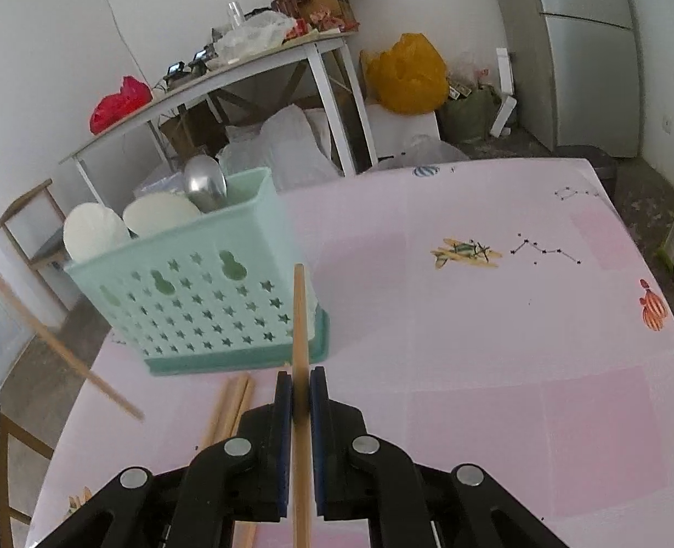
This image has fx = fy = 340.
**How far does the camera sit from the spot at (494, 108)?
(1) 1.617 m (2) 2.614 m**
1

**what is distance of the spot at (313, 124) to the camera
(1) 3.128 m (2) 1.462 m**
2

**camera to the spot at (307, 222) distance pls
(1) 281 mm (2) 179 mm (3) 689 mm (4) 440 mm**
4

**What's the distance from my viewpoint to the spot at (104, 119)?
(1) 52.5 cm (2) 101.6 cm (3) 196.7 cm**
2

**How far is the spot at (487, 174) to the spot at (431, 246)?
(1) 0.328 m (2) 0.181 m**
2

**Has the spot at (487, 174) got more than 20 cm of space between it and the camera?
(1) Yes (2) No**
1

